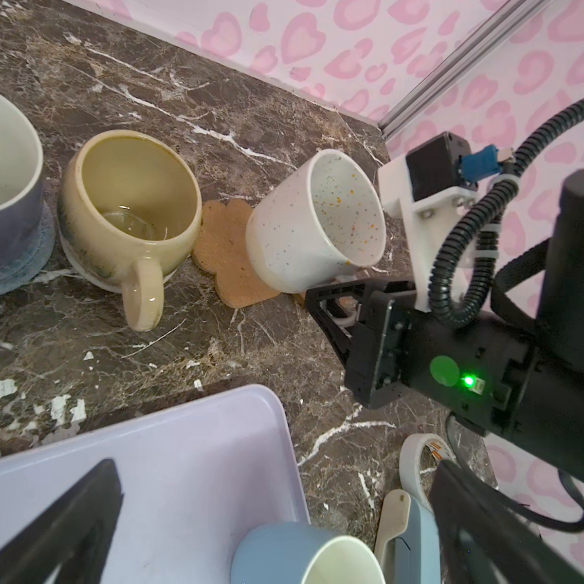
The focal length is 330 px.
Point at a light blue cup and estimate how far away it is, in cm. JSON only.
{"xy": [283, 552], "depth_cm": 22.2}
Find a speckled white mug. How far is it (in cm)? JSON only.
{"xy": [316, 228], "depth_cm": 22.4}
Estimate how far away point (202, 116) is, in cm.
41.5
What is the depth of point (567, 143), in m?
0.50
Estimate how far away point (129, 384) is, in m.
0.28
